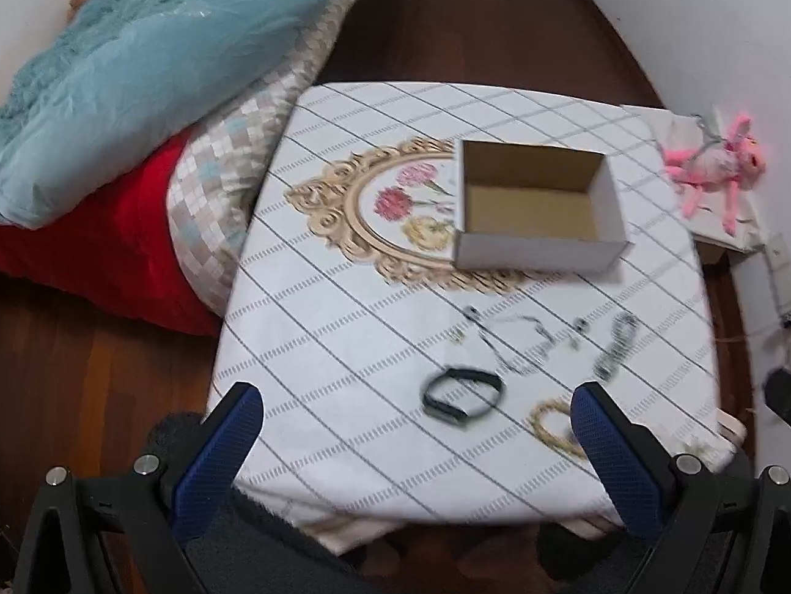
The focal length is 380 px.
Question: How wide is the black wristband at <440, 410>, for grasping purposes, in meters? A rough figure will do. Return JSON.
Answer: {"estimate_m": 0.07}

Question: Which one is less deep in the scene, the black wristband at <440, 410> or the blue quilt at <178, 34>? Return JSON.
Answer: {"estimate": "black wristband"}

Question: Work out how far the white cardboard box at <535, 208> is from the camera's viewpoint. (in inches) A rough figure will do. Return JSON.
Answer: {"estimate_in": 17}

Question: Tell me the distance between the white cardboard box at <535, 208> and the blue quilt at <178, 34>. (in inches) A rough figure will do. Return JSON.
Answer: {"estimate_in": 22}

